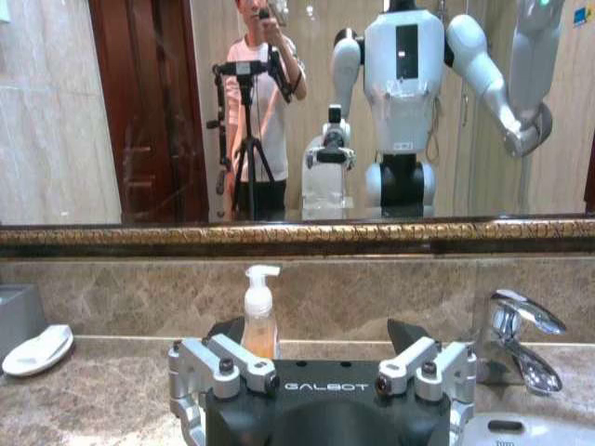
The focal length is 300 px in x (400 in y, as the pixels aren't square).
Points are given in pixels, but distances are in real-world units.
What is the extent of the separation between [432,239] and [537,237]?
0.17m

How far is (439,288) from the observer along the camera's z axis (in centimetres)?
55.4

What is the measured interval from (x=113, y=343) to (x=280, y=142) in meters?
1.35

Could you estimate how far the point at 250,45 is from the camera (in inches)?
65.77

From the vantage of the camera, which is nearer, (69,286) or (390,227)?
(390,227)

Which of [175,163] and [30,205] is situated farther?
[175,163]

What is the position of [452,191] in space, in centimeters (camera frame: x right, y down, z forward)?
(139.8, -23.8, 276.3)

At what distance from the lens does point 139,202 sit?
2031 millimetres

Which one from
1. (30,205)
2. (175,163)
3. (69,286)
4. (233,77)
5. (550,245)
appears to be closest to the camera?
(550,245)

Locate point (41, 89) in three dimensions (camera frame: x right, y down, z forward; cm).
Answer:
(-80.5, -32.0, 94.5)

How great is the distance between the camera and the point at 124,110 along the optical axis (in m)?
1.81

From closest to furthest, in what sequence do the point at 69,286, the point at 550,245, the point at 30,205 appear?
the point at 550,245
the point at 69,286
the point at 30,205

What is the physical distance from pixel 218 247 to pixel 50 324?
41.2cm

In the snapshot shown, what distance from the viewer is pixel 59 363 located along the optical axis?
1.918 feet

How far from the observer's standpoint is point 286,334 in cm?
60.4

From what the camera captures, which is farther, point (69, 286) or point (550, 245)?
point (69, 286)

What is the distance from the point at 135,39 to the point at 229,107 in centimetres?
68.8

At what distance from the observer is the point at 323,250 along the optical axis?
56.1 cm

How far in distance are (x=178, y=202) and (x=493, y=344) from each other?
1.93 m

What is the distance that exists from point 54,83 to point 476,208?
2.63m

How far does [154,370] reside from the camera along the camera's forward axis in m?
0.56

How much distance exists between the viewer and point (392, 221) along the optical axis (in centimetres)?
52.8

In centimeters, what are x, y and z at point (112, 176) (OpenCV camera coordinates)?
(-76.3, -15.4, 123.0)
